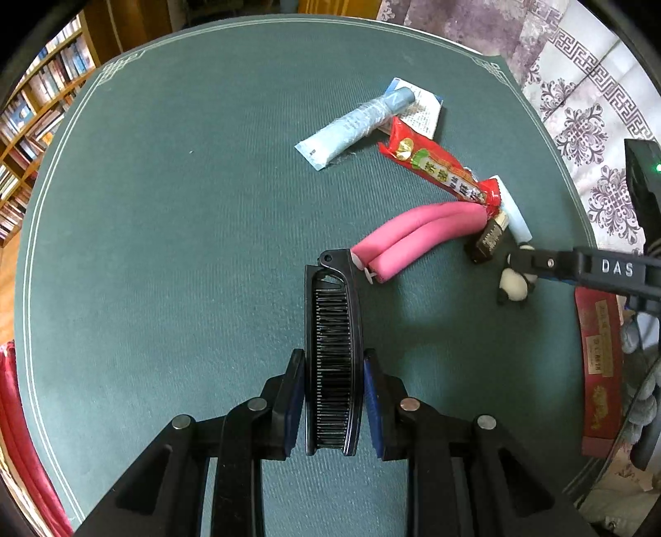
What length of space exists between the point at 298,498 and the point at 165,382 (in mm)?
145

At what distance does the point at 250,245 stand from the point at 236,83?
9.20 inches

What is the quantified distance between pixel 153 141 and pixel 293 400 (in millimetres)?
289

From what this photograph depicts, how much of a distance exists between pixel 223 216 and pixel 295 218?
0.204ft

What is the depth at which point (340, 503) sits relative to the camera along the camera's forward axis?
0.534ft

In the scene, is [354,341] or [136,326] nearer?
[354,341]

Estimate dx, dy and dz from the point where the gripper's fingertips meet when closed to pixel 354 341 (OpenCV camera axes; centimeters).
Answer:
(1.1, -0.9, -0.6)

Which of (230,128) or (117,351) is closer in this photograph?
(117,351)

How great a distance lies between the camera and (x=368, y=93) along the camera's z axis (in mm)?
244

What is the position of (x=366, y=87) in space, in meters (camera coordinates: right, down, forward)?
(0.041, -0.251, 0.247)

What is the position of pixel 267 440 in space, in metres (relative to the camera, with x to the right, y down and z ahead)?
(-0.020, 0.046, 0.066)

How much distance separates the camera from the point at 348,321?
0.13 meters

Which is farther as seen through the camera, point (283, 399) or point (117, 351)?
point (117, 351)

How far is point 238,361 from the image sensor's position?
0.18 metres

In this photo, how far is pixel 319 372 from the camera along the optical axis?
0.12 meters

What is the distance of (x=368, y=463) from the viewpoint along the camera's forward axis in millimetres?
171

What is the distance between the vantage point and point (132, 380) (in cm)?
15.5

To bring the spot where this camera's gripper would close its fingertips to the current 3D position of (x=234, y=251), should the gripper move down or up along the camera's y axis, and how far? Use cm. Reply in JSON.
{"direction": "up", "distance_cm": 6.4}

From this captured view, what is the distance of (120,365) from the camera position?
0.509 ft

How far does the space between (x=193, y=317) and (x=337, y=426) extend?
0.14 m

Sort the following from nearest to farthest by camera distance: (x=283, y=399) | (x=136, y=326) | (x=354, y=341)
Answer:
(x=283, y=399) < (x=354, y=341) < (x=136, y=326)

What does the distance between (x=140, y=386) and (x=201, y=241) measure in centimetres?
13.4

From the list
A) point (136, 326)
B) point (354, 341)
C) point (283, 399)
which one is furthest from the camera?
point (136, 326)

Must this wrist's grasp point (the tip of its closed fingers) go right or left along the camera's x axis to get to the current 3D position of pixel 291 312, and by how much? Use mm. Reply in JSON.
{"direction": "left", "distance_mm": 31}

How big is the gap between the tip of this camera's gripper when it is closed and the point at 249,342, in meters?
0.08

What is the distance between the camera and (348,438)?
11.2 cm

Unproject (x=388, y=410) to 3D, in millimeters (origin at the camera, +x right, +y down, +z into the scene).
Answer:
(18, 40, 76)
